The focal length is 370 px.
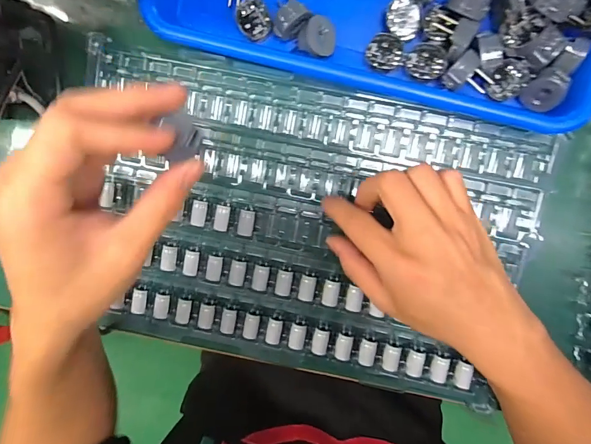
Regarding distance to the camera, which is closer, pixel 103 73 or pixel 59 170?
pixel 59 170

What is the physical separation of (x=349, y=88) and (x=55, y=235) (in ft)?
0.71

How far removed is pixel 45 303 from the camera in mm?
172

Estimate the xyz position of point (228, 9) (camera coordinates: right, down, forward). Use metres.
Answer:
(-0.050, -0.160, 0.278)

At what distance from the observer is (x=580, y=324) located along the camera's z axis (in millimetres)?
295

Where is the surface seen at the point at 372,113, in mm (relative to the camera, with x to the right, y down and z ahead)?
(59, -83, 281)

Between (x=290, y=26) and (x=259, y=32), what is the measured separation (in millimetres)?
27

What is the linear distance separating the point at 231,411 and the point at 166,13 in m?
0.41

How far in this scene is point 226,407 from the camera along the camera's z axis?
44.3cm

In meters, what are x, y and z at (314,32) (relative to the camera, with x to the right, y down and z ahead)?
(0.014, -0.134, 0.261)

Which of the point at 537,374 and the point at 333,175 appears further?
the point at 333,175

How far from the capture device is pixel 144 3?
26.6cm

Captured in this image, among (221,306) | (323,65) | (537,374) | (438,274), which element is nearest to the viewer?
(438,274)

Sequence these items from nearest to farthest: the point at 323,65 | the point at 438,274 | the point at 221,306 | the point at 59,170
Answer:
the point at 59,170 < the point at 438,274 < the point at 323,65 < the point at 221,306

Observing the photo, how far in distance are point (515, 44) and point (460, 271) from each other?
158 millimetres

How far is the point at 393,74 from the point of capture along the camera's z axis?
0.27m

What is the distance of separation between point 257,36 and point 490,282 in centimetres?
23.5

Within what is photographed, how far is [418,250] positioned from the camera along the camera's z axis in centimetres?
21.4

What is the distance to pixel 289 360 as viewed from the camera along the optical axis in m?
0.31

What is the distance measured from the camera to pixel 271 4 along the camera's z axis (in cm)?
27.6

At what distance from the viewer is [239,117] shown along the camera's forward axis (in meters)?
0.29

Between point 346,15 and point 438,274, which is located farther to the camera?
point 346,15

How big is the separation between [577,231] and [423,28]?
0.665ft
